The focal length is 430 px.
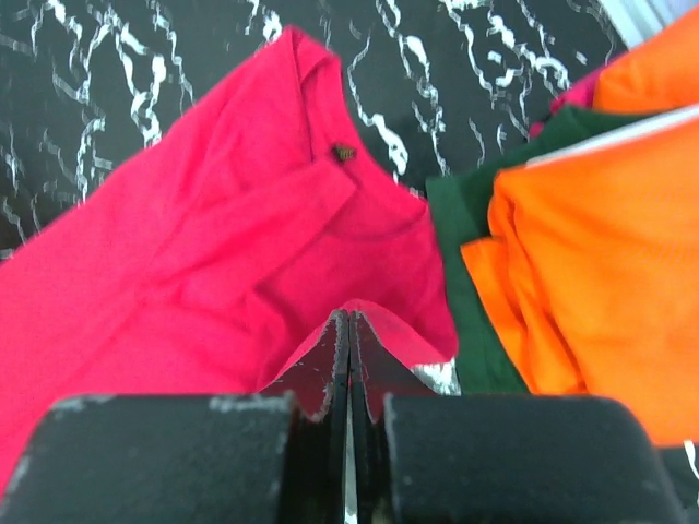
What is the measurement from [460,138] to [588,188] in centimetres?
14.6

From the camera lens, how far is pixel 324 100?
352 mm

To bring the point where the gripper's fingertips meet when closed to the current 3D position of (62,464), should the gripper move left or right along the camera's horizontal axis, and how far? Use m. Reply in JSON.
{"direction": "left", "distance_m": 0.020}

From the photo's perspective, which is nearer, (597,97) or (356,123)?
(597,97)

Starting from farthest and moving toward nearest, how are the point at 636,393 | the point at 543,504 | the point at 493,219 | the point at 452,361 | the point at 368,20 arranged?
the point at 368,20 → the point at 452,361 → the point at 493,219 → the point at 636,393 → the point at 543,504

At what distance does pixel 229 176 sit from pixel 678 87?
1.058ft

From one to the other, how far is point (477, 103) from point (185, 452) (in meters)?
0.37

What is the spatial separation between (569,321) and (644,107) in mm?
154

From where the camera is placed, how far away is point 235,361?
13.53 inches

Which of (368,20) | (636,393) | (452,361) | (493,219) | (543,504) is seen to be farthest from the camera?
(368,20)

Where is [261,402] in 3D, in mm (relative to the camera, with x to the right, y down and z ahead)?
(-7, 11, 34)

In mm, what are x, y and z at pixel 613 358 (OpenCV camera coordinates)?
(145, 52, 237)

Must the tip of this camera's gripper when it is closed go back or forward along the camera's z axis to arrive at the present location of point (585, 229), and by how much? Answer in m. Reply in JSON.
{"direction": "forward", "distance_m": 0.081}

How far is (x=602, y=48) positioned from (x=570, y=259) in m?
0.22

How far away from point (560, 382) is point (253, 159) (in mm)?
276

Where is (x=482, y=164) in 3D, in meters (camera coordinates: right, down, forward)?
(0.104, -0.083, 0.345)

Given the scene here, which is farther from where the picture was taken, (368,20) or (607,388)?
(368,20)

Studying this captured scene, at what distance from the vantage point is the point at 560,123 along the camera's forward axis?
0.29 metres

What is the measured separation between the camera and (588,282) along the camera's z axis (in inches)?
9.47

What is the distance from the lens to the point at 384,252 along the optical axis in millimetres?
339

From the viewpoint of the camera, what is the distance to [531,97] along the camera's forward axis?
13.62 inches

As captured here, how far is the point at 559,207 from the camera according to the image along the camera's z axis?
22.8cm

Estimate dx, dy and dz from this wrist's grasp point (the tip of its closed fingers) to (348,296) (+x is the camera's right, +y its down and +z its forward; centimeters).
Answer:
(-0.2, 0.4, 19.2)

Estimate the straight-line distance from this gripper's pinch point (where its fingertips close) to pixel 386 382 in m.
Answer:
0.06

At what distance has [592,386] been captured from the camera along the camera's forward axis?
0.24m

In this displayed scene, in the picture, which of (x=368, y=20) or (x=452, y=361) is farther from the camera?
(x=368, y=20)

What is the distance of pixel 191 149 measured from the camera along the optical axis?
1.157 feet
